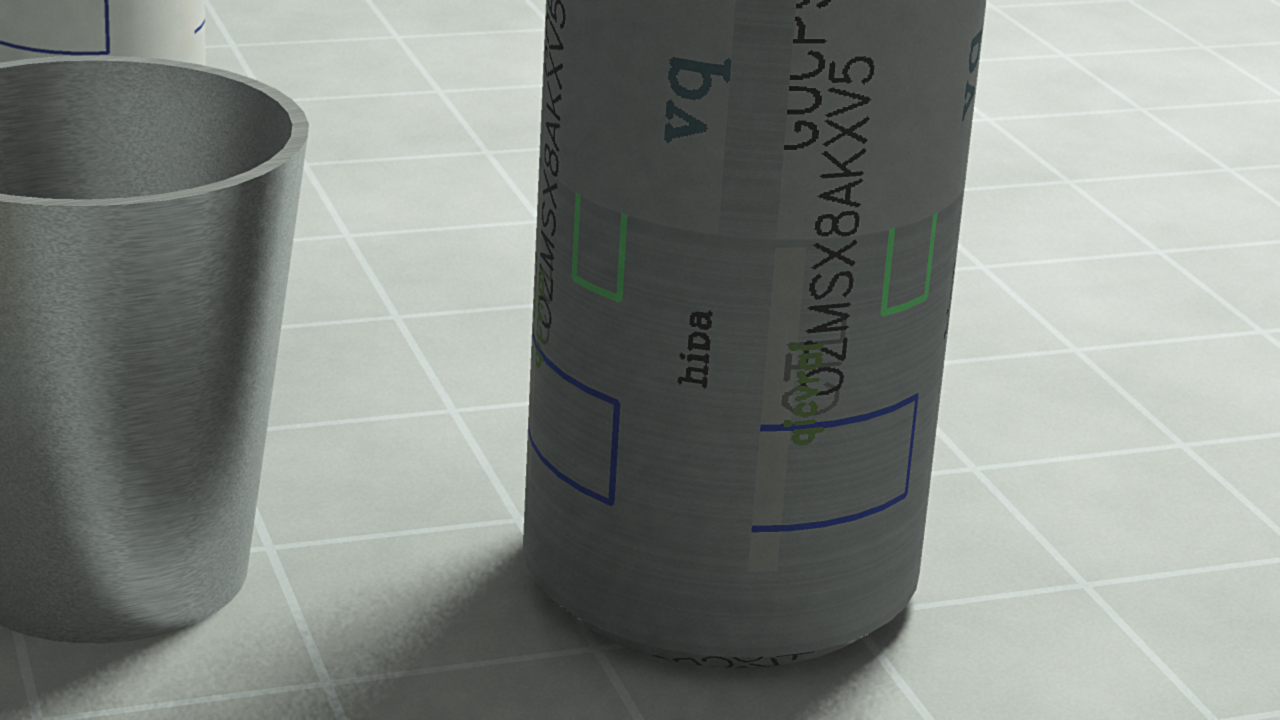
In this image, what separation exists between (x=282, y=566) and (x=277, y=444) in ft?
0.17

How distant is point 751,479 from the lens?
18.23 inches

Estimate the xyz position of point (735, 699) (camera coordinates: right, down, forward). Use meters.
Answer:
(0.018, 0.062, 0.477)

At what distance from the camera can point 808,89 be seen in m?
0.43

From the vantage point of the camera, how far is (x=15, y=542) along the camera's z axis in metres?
0.47

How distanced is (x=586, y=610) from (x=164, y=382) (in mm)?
90

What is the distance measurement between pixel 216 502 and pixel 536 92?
0.32 m

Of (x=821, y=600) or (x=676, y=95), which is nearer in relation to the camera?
(x=676, y=95)

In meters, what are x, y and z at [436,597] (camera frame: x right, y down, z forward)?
(-0.039, 0.046, 0.504)

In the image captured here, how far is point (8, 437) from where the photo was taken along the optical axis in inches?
18.08

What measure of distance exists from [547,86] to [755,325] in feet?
0.19

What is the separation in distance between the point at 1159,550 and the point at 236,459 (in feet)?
0.63

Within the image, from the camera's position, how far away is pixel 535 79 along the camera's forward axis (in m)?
0.79

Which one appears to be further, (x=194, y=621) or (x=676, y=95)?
(x=194, y=621)

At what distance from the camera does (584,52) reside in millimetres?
446

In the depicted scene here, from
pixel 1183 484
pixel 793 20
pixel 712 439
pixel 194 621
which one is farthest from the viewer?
pixel 1183 484

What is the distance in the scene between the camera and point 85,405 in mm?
454

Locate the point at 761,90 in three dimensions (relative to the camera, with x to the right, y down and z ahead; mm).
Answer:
(20, -45, 432)

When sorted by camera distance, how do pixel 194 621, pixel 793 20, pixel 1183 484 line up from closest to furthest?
pixel 793 20, pixel 194 621, pixel 1183 484

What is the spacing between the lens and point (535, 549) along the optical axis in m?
0.50

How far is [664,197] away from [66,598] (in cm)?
13.4

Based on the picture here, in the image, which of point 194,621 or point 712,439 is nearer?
point 712,439

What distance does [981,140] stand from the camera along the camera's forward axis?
0.76m
